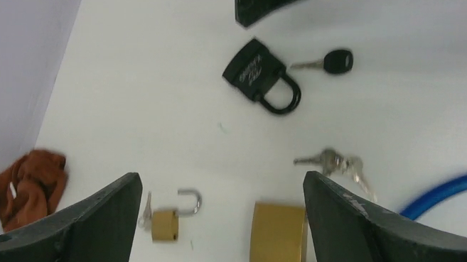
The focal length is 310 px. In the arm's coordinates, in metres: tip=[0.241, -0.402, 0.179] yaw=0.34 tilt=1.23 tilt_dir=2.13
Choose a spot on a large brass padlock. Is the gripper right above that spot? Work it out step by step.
Large brass padlock: pixel (279, 226)
Where the gripper would land: (317, 202)
Offset right in the image ≈ -0.033 m
Offset up in the image ≈ -0.021 m
Image right, in the arm's axes = (cos(yaw), sin(yaw)) = (cos(0.34), sin(0.34)) = (0.943, 0.333)
Image up, in the arm's axes = (-sin(yaw), cos(yaw)) = (-0.333, 0.943)
Move = offset right × image right + offset up × image up = -0.033 × (0.943, 0.333) + (-0.021) × (-0.333, 0.943) = (-0.024, -0.031) m
New position = tip + move = (0.241, -0.402) + (-0.024, -0.031) = (0.217, -0.433) m
Length of the move = √((-0.024)² + (-0.031)²) = 0.039 m
Lined up (within 0.02 m)? 0.039 ≥ 0.02, so no
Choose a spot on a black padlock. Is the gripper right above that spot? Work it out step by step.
Black padlock: pixel (254, 70)
Where the gripper would land: (317, 202)
Offset right in the image ≈ -0.044 m
Offset up in the image ≈ 0.136 m
Image right, in the arm's axes = (cos(yaw), sin(yaw)) = (cos(0.34), sin(0.34)) = (0.943, 0.333)
Image up, in the arm's axes = (-sin(yaw), cos(yaw)) = (-0.333, 0.943)
Move = offset right × image right + offset up × image up = -0.044 × (0.943, 0.333) + 0.136 × (-0.333, 0.943) = (-0.087, 0.114) m
New position = tip + move = (0.241, -0.402) + (-0.087, 0.114) = (0.154, -0.288) m
Length of the move = √((-0.087)² + 0.114²) = 0.143 m
Lined up (within 0.02 m)? 0.143 ≥ 0.02, so no
